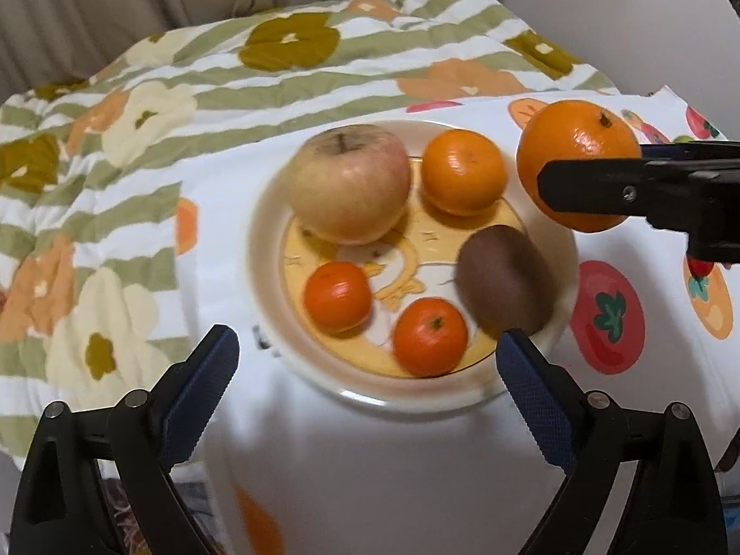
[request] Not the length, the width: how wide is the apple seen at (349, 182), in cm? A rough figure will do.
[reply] 7 centimetres, roughly.
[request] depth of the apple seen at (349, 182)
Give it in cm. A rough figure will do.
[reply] Maybe 16 centimetres.
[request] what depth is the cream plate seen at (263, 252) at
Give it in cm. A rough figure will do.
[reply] The depth is 19 centimetres.
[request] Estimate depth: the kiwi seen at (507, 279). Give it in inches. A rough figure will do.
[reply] It's 6 inches away.
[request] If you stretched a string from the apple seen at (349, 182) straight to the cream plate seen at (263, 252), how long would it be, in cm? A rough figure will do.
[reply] 7 centimetres
